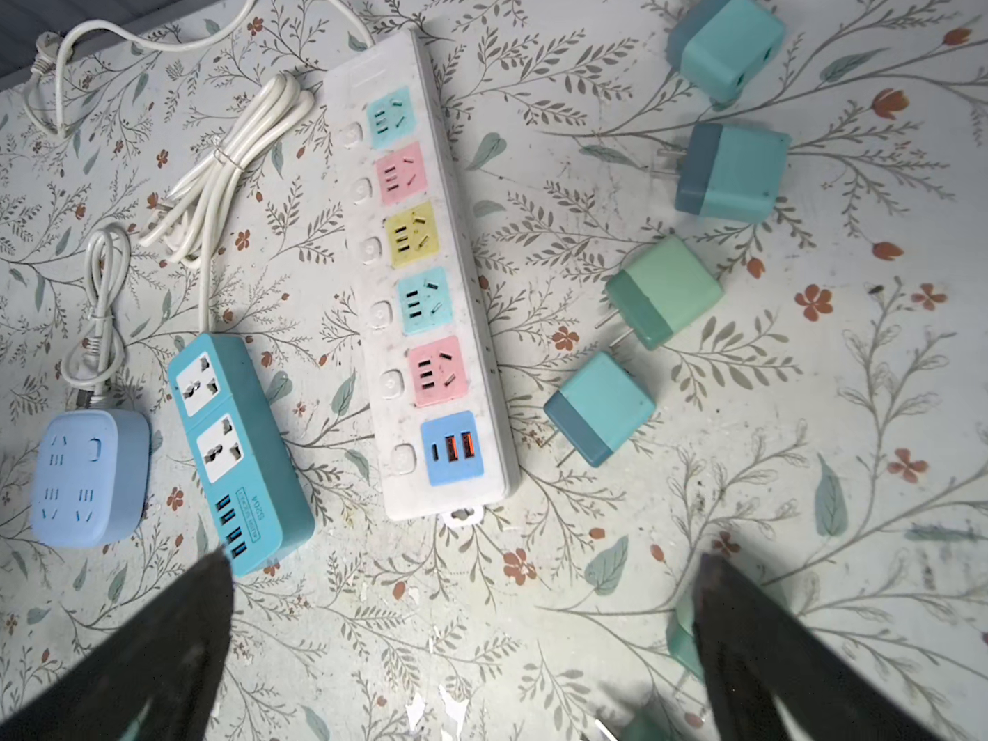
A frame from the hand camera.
gripper tip distance to the teal power strip:
26.5 centimetres
